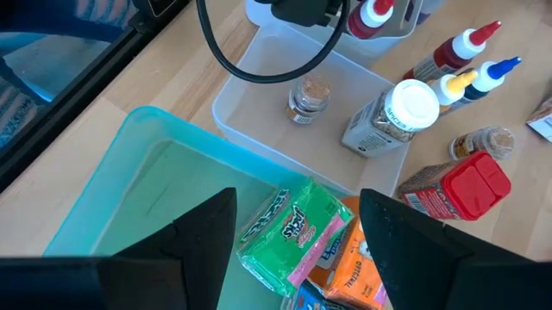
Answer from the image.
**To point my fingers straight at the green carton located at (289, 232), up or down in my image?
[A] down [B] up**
[A]

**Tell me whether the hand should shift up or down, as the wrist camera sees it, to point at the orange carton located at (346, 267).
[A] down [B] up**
[A]

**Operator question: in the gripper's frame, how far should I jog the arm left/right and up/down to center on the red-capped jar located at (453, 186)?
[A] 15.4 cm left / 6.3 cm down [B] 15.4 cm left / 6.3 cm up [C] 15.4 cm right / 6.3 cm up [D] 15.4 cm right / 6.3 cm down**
[D]

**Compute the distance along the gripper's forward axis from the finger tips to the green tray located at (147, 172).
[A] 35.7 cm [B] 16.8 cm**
[B]

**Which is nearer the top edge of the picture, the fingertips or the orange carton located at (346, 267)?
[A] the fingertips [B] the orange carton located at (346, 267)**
[A]

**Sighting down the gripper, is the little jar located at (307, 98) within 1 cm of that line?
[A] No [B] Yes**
[A]

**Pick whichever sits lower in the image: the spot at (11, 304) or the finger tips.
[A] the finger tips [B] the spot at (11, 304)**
[B]

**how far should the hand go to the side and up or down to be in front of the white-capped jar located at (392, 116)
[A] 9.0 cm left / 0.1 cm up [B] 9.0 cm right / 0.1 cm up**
[B]

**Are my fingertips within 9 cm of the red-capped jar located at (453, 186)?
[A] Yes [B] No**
[B]

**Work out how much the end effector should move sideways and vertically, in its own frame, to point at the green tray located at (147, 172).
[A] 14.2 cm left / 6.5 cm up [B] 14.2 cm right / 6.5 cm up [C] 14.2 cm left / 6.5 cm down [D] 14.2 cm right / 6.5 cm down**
[C]

